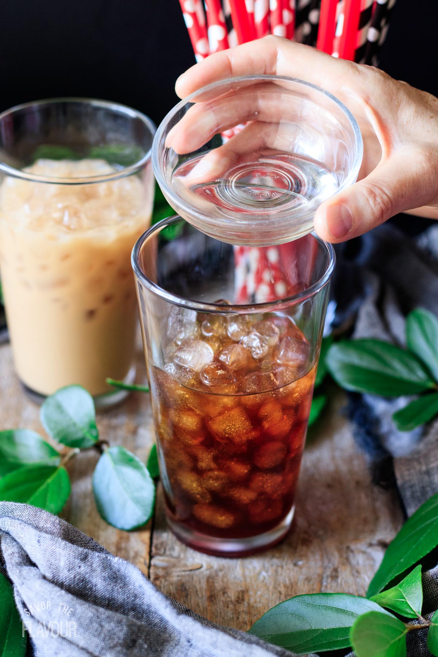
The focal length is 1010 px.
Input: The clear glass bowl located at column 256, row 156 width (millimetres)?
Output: Maybe 88 millimetres.
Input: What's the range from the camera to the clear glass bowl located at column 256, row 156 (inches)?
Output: Roughly 17.5 inches.
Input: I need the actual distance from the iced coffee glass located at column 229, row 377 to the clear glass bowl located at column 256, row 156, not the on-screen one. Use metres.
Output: Straight line: 0.102 metres.
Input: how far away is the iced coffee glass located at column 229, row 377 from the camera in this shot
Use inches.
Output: About 16.3 inches from the camera.
